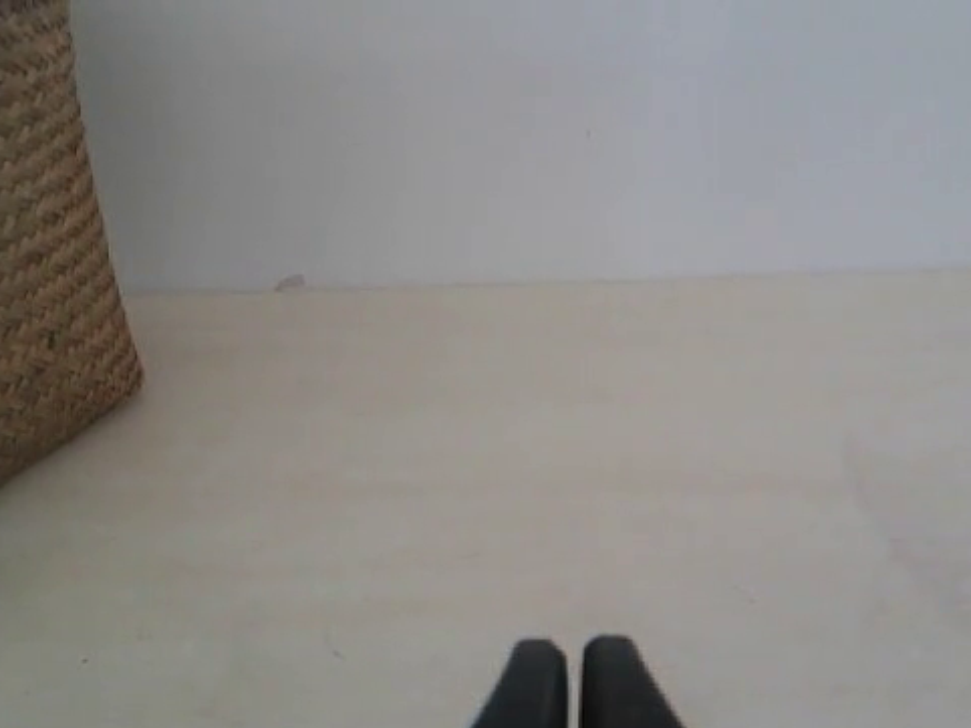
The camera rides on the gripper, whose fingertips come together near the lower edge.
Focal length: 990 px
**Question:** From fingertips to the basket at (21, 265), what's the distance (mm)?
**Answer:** 450 millimeters

